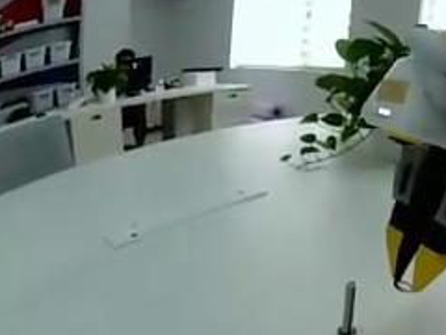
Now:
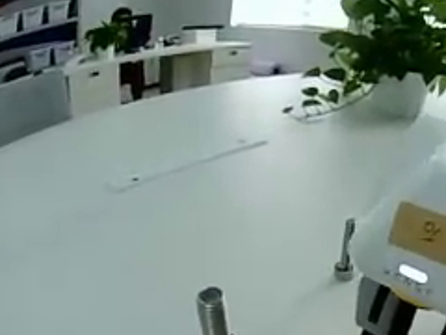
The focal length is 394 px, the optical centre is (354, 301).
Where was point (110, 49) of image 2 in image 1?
[111, 92]
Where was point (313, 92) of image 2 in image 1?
[311, 138]
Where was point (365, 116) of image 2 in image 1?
[364, 161]
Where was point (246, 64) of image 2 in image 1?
[247, 106]
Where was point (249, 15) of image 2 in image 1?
[248, 56]
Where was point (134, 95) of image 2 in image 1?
[137, 139]
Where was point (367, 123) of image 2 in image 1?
[366, 169]
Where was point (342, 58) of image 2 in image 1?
[339, 102]
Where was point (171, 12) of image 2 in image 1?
[172, 54]
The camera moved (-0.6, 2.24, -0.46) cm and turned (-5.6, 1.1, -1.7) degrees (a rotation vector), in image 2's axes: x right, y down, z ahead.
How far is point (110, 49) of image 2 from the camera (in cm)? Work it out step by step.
Match in image 1: (111, 92)
Lens distortion: too large to triangulate
Depth ≈ 210.6 cm
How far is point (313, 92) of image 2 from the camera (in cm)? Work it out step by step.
Match in image 1: (311, 138)
Lens distortion: too large to triangulate
Depth ≈ 79.4 cm
